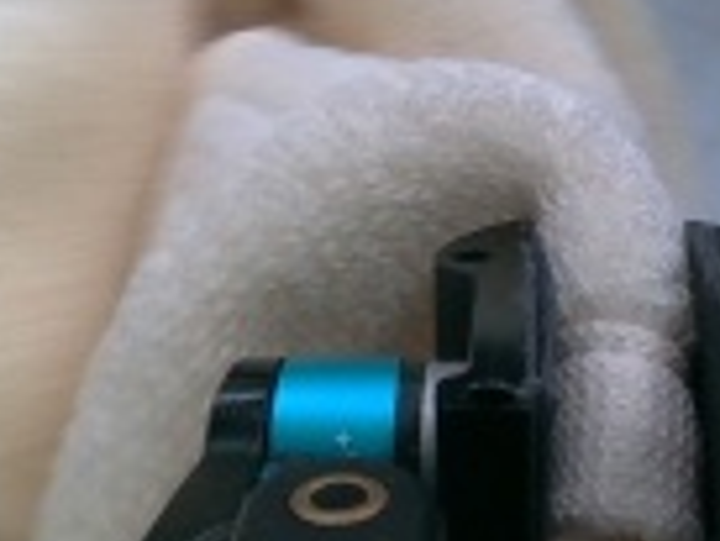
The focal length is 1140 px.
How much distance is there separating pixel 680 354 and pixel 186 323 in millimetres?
53

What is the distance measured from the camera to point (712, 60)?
0.265 metres

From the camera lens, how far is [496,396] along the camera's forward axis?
0.079m

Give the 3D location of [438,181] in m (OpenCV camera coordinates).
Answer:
(0.008, -0.009, 0.115)

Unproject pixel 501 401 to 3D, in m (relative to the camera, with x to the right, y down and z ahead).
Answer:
(0.010, 0.009, 0.079)

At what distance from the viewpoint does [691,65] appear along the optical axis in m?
0.262

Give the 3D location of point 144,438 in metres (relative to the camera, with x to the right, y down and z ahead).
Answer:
(-0.022, 0.017, 0.122)

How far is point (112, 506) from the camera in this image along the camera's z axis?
122mm

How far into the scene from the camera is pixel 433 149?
0.377ft

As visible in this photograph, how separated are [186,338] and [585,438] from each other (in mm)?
48

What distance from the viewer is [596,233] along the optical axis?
0.103 m

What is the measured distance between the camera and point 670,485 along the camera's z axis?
0.089 meters

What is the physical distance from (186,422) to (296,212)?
24mm

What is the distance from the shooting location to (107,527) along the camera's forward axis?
0.400ft

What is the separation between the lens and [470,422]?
3.09 inches
